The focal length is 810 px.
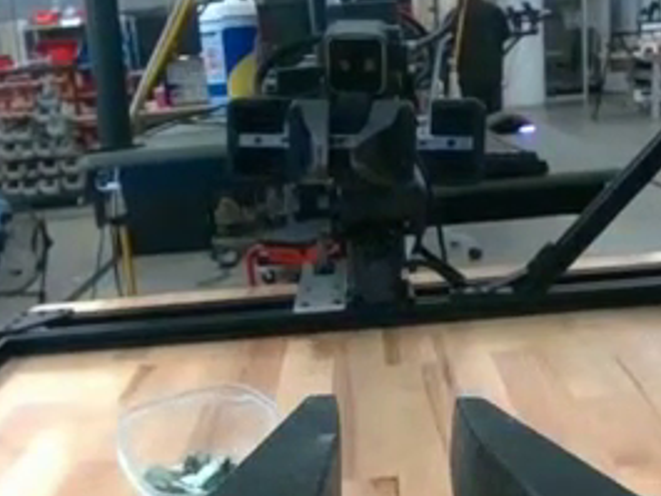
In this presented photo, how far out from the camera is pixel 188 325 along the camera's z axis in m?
0.683

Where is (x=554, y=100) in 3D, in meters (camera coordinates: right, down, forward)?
(1.146, -0.749, 4.187)

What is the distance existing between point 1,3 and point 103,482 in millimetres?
4346

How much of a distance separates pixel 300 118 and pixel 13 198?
3493 millimetres

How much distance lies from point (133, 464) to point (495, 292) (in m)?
0.345

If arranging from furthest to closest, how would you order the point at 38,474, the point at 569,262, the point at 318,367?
the point at 569,262
the point at 318,367
the point at 38,474

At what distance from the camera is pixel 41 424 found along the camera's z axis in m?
0.552

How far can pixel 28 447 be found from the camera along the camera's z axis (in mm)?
521

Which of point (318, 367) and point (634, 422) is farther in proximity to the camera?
point (318, 367)

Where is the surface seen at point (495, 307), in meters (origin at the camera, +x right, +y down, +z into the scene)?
(0.139, 0.051, 0.684)

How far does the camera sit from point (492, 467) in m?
0.084

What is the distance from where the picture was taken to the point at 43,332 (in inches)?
26.87

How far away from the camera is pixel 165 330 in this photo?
0.680 metres

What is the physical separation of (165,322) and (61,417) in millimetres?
155

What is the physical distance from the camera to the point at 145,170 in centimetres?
105.9

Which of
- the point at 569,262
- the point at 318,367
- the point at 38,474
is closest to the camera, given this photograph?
the point at 38,474

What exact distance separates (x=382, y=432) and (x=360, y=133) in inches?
8.24

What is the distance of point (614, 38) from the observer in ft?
13.651

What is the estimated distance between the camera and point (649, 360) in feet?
1.855

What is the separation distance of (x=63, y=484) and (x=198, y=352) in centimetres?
19.5

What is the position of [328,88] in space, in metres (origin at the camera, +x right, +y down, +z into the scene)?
(-0.002, -0.110, 0.565)

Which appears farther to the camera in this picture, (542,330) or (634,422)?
(542,330)
